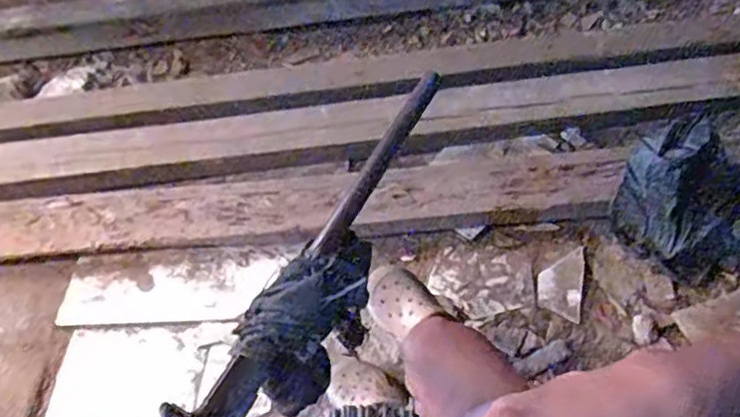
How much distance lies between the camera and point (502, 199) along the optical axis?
4.737 ft

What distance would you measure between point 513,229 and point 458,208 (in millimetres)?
136

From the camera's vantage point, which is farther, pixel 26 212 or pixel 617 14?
pixel 617 14

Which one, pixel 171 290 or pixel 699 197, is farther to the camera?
pixel 171 290

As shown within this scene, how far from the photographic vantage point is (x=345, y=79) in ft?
6.14

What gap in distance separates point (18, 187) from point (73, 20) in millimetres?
566

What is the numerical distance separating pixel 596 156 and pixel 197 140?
0.95 m

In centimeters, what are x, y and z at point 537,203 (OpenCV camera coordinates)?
(38.3, -1.3, 143.7)

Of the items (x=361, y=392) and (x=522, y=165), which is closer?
(x=361, y=392)

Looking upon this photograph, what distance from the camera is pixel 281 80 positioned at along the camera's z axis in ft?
6.04

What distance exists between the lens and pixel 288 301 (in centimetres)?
50.0

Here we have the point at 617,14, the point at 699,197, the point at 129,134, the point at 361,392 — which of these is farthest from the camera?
the point at 617,14

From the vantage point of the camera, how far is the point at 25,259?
1.58 meters

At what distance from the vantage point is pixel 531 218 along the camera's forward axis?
1.45 meters

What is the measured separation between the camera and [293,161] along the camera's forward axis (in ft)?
5.31

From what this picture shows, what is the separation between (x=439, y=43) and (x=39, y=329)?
48.16 inches

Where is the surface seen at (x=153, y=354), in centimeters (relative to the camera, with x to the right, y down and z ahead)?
(-45.5, 31.1, 140.1)

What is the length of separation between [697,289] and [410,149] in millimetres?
745

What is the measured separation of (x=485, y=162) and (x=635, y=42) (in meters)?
0.58

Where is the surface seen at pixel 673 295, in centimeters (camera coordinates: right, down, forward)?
(64.4, 18.4, 129.7)

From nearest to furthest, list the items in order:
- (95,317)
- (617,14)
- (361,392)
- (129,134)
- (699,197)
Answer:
(361,392) < (699,197) < (95,317) < (129,134) < (617,14)

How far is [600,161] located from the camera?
141.8cm

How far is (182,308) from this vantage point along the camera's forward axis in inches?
57.01
